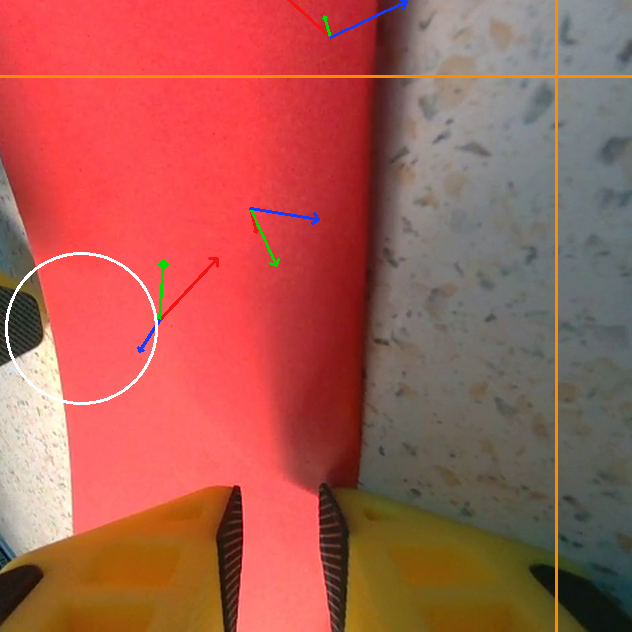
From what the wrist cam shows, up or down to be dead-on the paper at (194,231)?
Up
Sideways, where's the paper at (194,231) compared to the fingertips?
0.015 m to the left
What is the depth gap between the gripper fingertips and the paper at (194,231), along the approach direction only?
Approx. 0.016 m
